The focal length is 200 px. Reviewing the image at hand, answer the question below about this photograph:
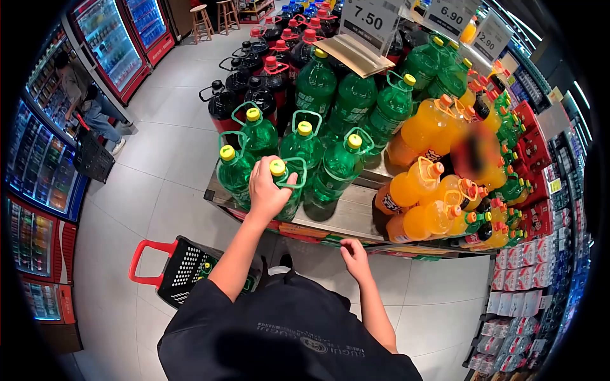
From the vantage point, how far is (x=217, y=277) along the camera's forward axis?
355 millimetres

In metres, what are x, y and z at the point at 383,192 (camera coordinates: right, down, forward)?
(0.263, 0.016, 0.611)

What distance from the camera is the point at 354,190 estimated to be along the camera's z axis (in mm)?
716

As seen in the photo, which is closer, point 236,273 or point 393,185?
point 236,273

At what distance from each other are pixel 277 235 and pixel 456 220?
1181 mm

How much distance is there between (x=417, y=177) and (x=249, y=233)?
44.1 cm

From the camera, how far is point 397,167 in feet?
2.136

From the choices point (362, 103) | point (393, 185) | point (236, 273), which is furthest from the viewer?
point (393, 185)

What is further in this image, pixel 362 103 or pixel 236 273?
pixel 362 103

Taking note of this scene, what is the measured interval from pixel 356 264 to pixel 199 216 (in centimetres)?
138.1

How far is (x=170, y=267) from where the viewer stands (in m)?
0.742

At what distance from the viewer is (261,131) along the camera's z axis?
1.576ft

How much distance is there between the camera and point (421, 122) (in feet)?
1.440

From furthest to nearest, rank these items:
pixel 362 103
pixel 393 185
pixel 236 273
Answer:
pixel 393 185 > pixel 362 103 > pixel 236 273

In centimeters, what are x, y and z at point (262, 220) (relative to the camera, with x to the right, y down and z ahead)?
(-8.0, 6.4, 36.4)

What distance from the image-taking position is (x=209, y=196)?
64.9 centimetres

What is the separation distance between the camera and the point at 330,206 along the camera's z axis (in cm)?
68.5

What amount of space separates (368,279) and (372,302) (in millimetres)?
64

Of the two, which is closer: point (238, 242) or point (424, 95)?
point (238, 242)

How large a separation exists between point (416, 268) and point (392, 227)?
1247mm

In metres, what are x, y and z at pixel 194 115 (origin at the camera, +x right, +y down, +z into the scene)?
(-1.101, -0.718, 1.624)

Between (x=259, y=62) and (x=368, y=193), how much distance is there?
638 mm

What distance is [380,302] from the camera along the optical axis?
42.2cm
